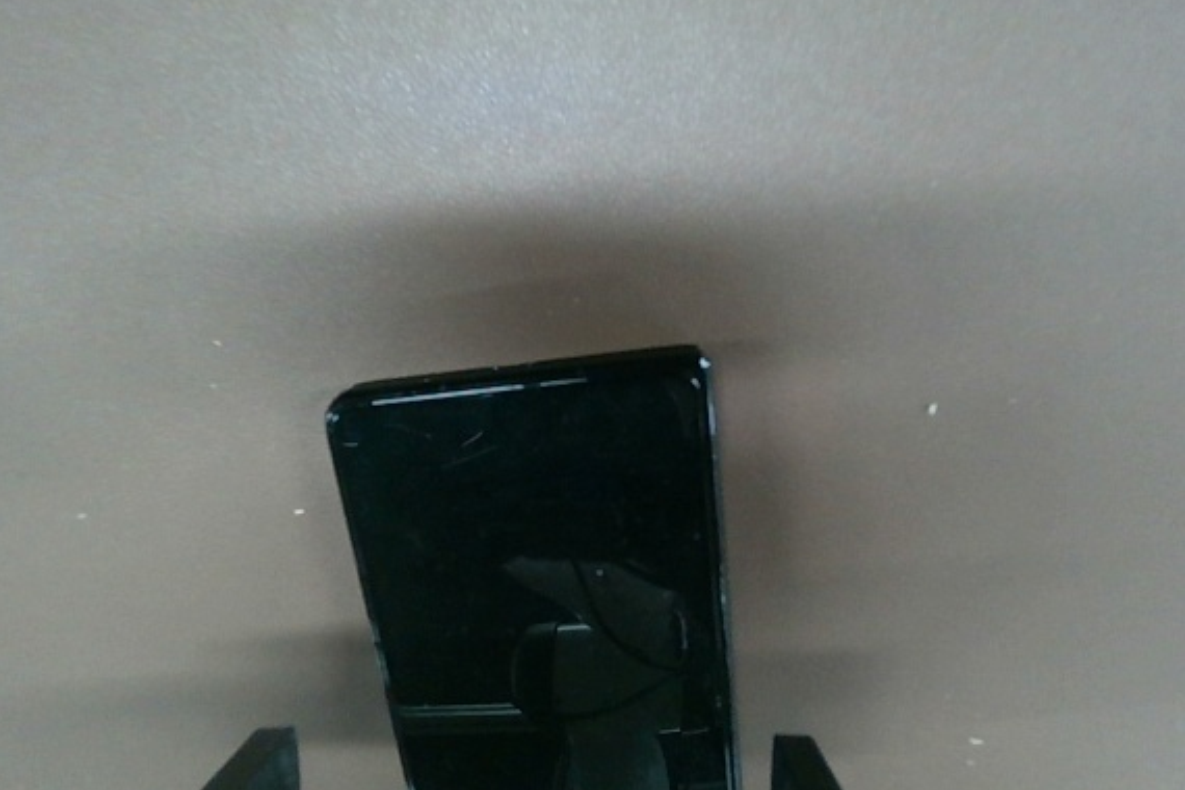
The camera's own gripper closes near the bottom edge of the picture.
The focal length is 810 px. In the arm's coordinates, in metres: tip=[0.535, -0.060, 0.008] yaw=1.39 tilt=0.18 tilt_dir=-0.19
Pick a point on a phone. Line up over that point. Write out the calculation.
Phone: at (541, 664)
Going straight down, the gripper lands at: (542, 753)
Error right in the image ≈ 0.001 m
Error up in the image ≈ 0.023 m
Image right, in the arm's axes = (cos(yaw), sin(yaw)) = (cos(1.39), sin(1.39)) = (0.180, 0.984)
Image up, in the arm's axes = (-sin(yaw), cos(yaw)) = (-0.984, 0.180)
Move = error right · image right + error up · image up = 0.001 · (0.180, 0.984) + 0.023 · (-0.984, 0.180) = (-0.022, 0.005) m
New position = tip + move = (0.535, -0.060) + (-0.022, 0.005) = (0.513, -0.055) m
Length of the move = √((-0.022)² + 0.005²) = 0.023 m
Already lined up (within 0.02 m)? 0.023 ≥ 0.02, so no
